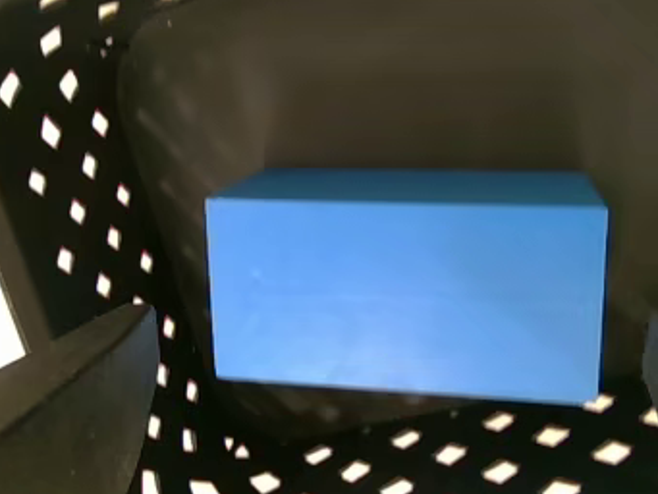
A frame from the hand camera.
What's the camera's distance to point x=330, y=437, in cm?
21.4 cm
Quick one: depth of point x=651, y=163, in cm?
17.7 cm
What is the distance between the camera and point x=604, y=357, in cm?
19.3 cm
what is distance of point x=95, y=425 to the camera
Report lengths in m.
0.086 m
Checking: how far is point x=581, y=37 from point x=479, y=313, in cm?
7.4 cm
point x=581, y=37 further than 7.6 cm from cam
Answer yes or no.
yes
